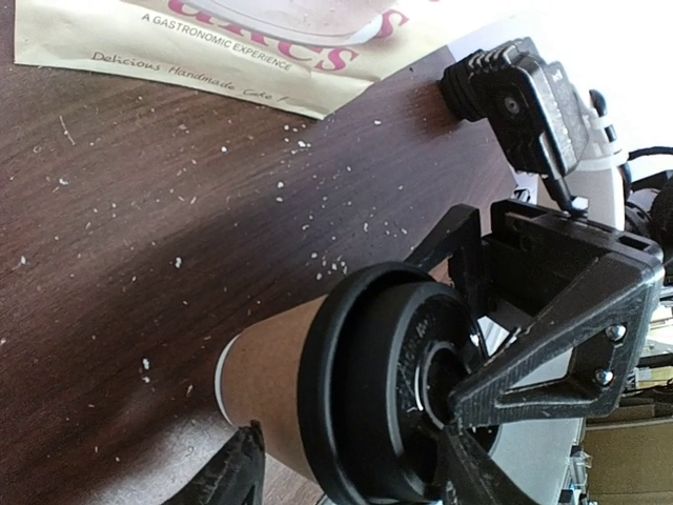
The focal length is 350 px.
Looking at this photo, what's the depth of point (x=172, y=36) (cm)? A rough figure will do. Use a full sentence. In camera coordinates, point (x=172, y=36) has a depth of 13 cm.
How far back is point (x=478, y=236) relative to point (x=53, y=322), as seen by the camera (cm)? A rough figure will do. Use a full sentence. The depth gap between point (x=53, y=322) and the farther point (x=478, y=236) is 7 cm.
distance camera point (x=380, y=246)
Give it in cm. A rough figure will do. Use a full sentence. The range from the camera to point (x=380, y=246) is 27 cm.
Figure out whether point (x=103, y=263) or point (x=493, y=475) is nearer the camera. Use a full sentence. Between point (x=103, y=263) and point (x=493, y=475), the nearer to the camera turns out to be point (x=493, y=475).
What's the spatial distance between point (x=103, y=263) and point (x=615, y=432) (cm)? A rough figure will do. Use a full sentence. The 3D distance between point (x=103, y=263) and point (x=615, y=432) comes to 317 cm.
